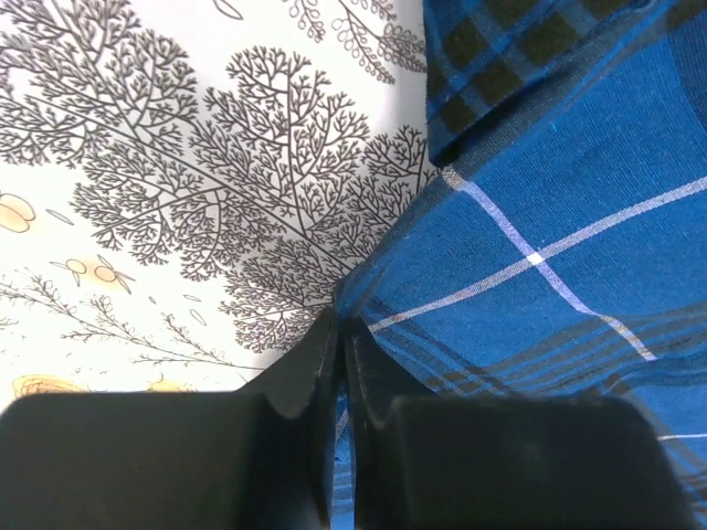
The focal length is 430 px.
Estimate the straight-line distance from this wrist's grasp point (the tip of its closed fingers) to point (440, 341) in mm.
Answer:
37

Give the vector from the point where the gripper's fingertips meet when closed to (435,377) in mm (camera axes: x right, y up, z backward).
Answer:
(37, -24, -20)

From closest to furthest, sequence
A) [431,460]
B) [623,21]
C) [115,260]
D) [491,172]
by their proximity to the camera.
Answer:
[431,460] < [623,21] < [491,172] < [115,260]

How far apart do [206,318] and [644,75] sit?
0.466 ft

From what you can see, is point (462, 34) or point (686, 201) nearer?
point (462, 34)

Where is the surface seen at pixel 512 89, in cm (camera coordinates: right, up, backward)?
(3.7, 4.0, -9.5)

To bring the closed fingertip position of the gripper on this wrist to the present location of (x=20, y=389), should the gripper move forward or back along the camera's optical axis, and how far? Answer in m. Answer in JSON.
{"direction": "forward", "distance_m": 0.040}

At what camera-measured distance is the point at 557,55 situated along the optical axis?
0.296ft

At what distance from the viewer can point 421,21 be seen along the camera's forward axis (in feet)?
0.294

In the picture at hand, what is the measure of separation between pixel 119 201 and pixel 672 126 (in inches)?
5.58

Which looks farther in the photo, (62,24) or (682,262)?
(682,262)

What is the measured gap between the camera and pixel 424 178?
0.114m

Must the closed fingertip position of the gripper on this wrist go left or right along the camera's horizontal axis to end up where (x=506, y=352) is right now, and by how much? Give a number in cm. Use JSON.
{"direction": "right", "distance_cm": 6.1}

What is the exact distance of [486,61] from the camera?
0.303ft

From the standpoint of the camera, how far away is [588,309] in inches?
5.53

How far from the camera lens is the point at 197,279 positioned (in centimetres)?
14.1

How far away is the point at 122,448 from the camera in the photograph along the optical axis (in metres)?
0.031

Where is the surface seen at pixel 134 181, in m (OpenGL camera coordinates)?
(-0.057, 0.024, -0.117)

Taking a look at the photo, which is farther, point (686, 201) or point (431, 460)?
point (686, 201)

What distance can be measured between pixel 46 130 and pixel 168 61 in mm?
40

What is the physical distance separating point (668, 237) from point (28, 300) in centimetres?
20.5

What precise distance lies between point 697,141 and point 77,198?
6.30 inches

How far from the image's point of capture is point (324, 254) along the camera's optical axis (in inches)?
5.20

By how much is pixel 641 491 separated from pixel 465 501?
0.038 feet

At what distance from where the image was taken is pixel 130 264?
13.8cm

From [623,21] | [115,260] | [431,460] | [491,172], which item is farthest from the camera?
[115,260]

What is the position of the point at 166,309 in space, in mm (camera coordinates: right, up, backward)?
(-63, -14, -151)
